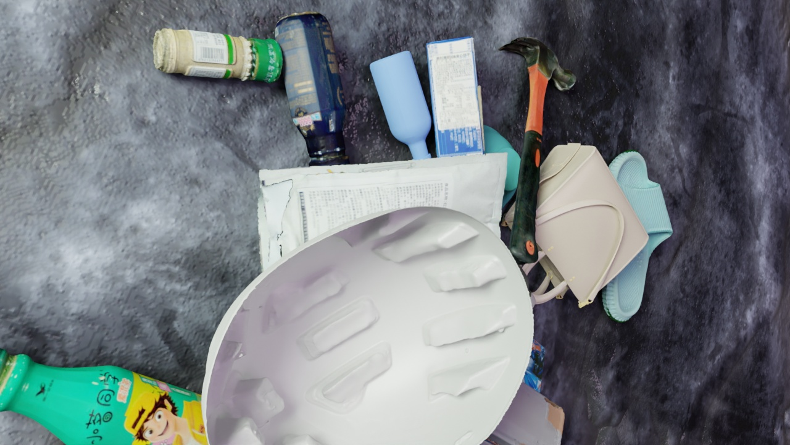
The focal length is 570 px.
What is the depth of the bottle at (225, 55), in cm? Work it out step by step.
Opposite edges: (153, 48), (282, 63)
Real span ≈ 11.9 cm
Span in pixels = sqrt((282 - 153)^2 + (63 - 48)^2) = 130 px
Distance from the camera = focal length * real span / span in pixels = 570 * 11.9 / 130 = 52.2 cm
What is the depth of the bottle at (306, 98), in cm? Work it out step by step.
Opposite edges: (299, 13), (330, 164)
Real span ≈ 15.4 cm
Span in pixels = sqrt((330 - 299)^2 + (164 - 13)^2) = 154 px
Distance from the camera = focal length * real span / span in pixels = 570 * 15.4 / 154 = 57.0 cm
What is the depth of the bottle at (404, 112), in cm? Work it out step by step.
Opposite edges: (388, 56), (422, 159)
Real span ≈ 12.2 cm
Span in pixels = sqrt((422 - 388)^2 + (159 - 56)^2) = 108 px
Distance from the camera = focal length * real span / span in pixels = 570 * 12.2 / 108 = 64.4 cm
